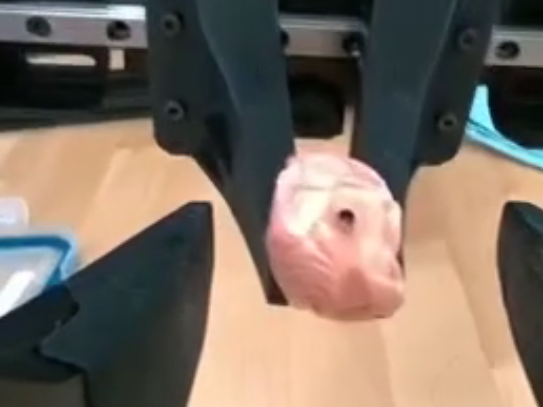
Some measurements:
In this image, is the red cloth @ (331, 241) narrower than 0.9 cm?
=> No.
